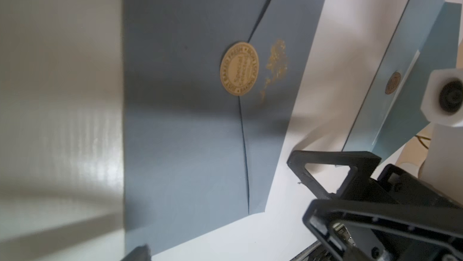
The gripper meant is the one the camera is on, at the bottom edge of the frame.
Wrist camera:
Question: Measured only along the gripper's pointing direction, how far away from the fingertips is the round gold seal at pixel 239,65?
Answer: 5.5 centimetres

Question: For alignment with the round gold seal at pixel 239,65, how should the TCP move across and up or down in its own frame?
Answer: 0.5 centimetres left and 7.5 centimetres up

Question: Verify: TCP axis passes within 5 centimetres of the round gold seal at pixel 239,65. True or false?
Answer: false

